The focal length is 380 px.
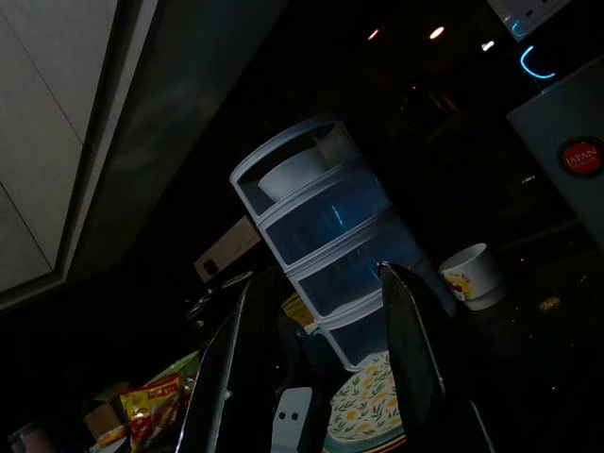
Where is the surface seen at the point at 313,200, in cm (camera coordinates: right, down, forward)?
(2.3, -2.3, 62.3)

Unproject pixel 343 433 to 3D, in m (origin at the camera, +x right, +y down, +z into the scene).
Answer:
(0.052, 0.256, 0.441)

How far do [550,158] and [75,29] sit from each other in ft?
2.160

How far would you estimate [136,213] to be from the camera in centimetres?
110.6

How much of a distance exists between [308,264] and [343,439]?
10.47 inches

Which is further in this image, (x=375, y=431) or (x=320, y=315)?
(x=320, y=315)

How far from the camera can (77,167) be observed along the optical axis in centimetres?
76.7

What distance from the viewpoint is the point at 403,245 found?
64.9 centimetres

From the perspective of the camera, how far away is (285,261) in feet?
2.140

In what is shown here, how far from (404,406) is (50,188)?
1025 mm

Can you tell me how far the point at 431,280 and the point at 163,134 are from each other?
1.911ft

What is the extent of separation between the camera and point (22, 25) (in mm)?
650

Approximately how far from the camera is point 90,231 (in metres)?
1.004

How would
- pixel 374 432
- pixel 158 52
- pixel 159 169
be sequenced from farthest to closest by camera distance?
pixel 159 169 → pixel 158 52 → pixel 374 432

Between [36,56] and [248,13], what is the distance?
0.387 meters

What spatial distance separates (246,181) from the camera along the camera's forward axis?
2.150 ft

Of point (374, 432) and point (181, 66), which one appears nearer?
point (374, 432)

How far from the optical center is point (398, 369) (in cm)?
8.4

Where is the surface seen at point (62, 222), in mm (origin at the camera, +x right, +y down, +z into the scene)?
(-591, 20, 952)

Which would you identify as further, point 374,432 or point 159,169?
point 159,169

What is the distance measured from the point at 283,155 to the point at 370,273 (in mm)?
241

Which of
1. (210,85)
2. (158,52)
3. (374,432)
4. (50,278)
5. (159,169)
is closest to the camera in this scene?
(374,432)

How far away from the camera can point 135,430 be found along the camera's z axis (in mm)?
900
